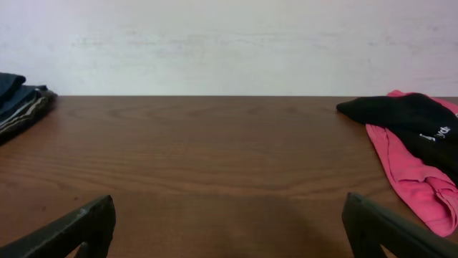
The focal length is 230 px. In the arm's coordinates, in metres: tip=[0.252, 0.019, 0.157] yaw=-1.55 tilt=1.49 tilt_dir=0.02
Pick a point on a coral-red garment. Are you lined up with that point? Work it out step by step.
Coral-red garment: pixel (424, 186)
Spot straight below the gripper: below the picture
Gap right in the picture ≈ 0.250 m
Gap up in the picture ≈ 0.163 m
Picture right, in the arm's axes = (cos(yaw), sin(yaw)) = (cos(-1.55), sin(-1.55)) = (0.021, -1.000)
Picture up, in the arm's axes = (-sin(yaw), cos(yaw)) = (1.000, 0.021)
Move = gap right × picture right + gap up × picture up = 0.250 × (0.021, -1.000) + 0.163 × (1.000, 0.021) = (0.168, -0.247) m
New position = tip + move = (0.252, 0.019) + (0.168, -0.247) = (0.420, -0.228) m
Distance to move = √(0.168² + (-0.247)²) = 0.299 m
Lined up (within 0.02 m)? 0.299 ≥ 0.02, so no
